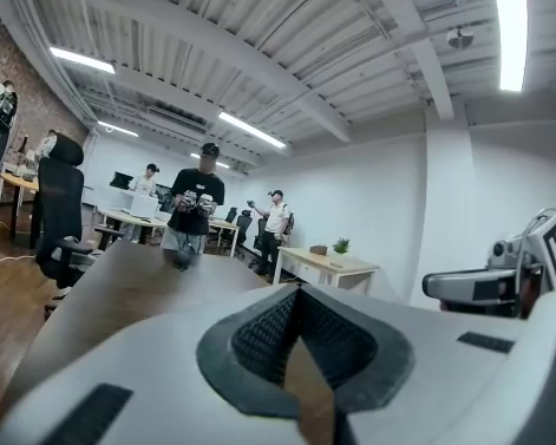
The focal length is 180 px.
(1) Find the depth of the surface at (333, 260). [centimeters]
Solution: approximately 211.8 centimeters
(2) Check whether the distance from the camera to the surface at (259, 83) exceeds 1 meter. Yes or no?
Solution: yes
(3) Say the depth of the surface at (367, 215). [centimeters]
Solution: approximately 243.2 centimeters
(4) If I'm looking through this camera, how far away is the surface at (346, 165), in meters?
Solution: approximately 2.787 meters
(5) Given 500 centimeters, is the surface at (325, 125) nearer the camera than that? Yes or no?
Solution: yes
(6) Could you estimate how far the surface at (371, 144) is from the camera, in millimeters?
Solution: approximately 2409 millimeters
